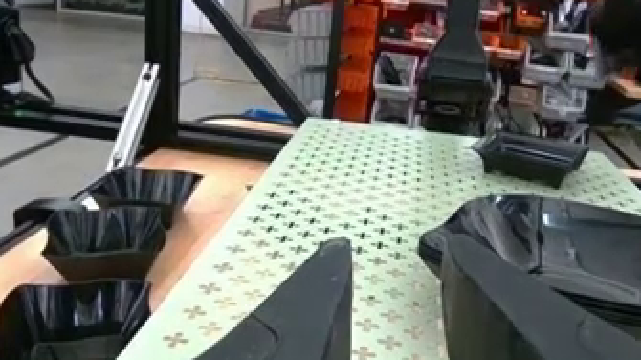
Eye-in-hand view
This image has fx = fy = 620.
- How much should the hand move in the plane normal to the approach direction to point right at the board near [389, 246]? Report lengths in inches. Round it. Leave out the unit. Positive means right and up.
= (1, -3)
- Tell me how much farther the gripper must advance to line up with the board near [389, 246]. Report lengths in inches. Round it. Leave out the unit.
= 5
